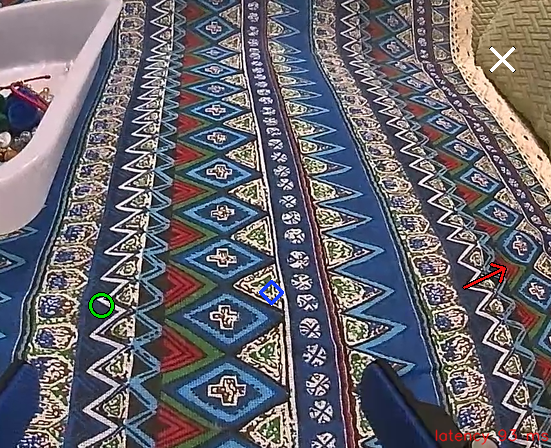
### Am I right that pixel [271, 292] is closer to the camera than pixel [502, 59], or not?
Yes

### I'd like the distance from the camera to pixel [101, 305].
18.0 cm

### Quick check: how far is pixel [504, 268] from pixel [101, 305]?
24.6 cm

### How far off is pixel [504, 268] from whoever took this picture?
23.4 cm

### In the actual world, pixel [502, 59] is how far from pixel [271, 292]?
41.6 cm

